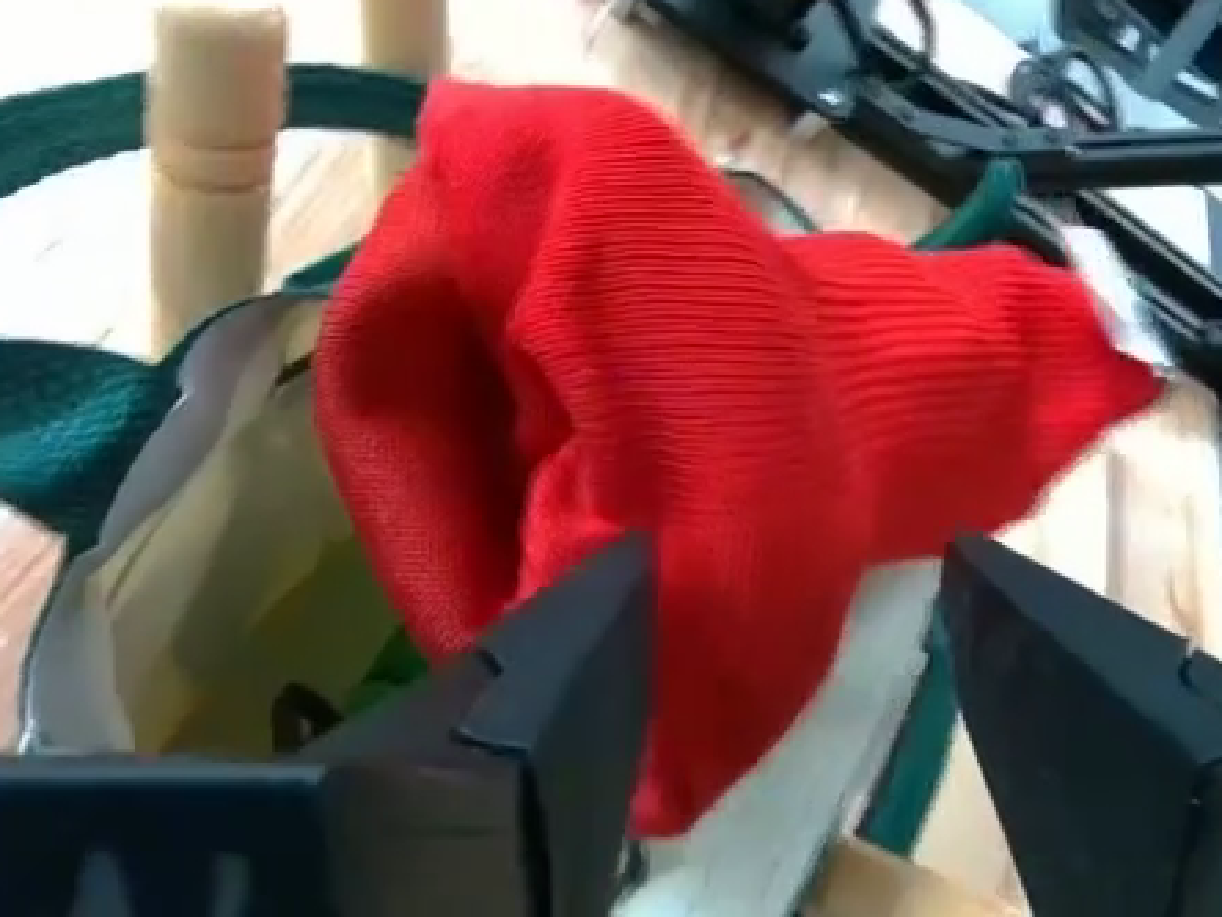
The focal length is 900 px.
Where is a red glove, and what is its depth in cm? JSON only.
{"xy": [659, 450], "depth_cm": 10.7}
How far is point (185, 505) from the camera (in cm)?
12.5
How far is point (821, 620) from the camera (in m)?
0.115
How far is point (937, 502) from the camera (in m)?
0.133
